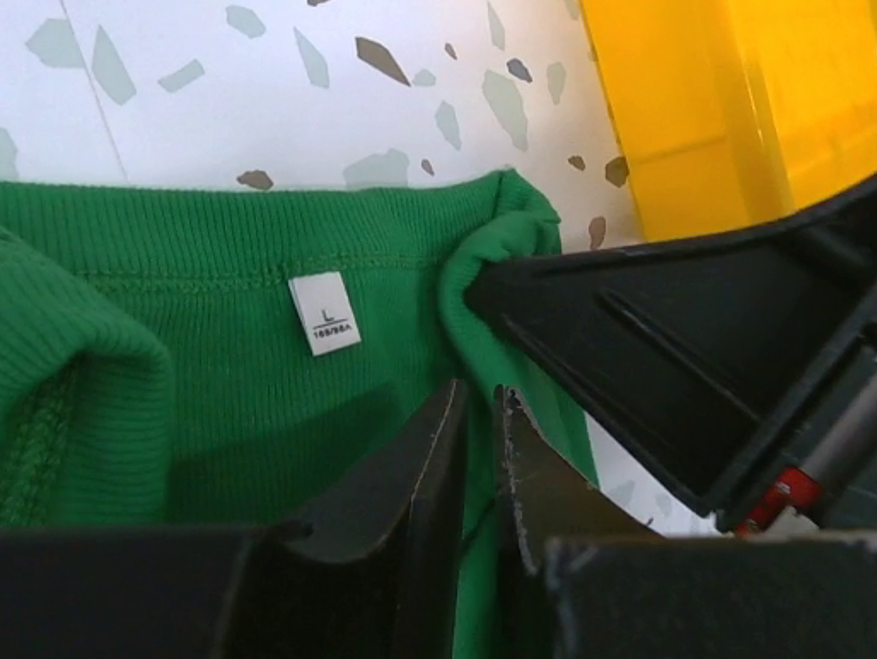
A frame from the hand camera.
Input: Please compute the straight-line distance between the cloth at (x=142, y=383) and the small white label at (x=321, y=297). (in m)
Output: The distance is about 0.046 m.
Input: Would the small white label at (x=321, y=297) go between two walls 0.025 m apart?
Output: yes
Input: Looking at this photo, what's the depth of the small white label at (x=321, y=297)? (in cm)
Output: I'd say 15.2 cm.
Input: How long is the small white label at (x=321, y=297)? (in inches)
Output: 0.7 in.
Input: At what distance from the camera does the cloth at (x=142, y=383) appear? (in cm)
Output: That's 11.2 cm.
